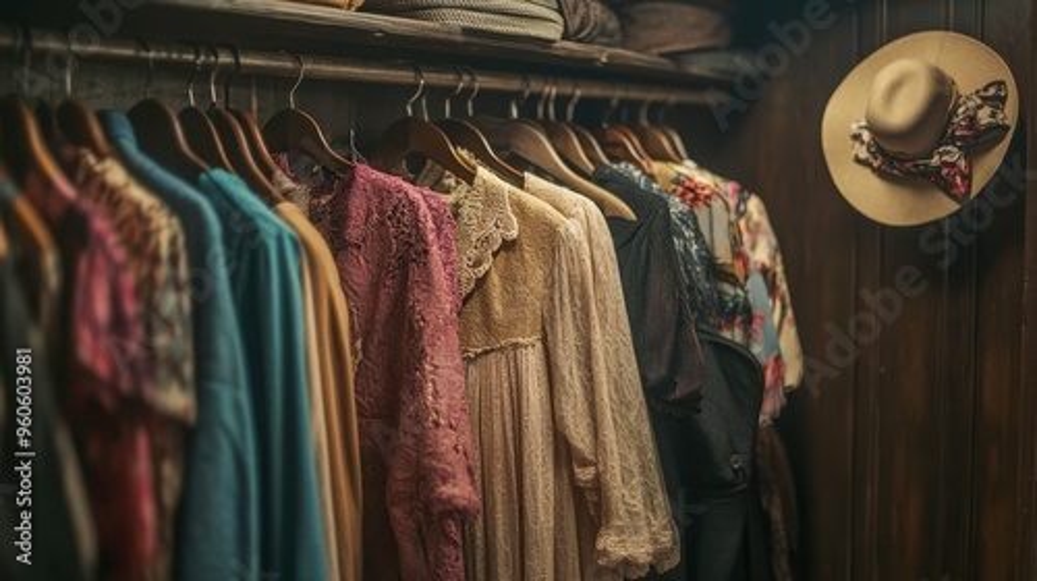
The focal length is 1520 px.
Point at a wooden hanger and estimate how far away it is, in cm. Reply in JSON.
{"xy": [552, 164], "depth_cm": 260.6}
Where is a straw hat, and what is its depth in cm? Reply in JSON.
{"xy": [919, 127], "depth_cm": 273.3}
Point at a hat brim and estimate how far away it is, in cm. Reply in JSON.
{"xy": [897, 189], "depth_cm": 281.0}
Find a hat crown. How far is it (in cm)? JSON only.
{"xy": [909, 106], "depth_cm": 272.9}
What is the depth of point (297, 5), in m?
2.25
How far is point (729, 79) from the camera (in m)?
3.04
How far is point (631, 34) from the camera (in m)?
2.94
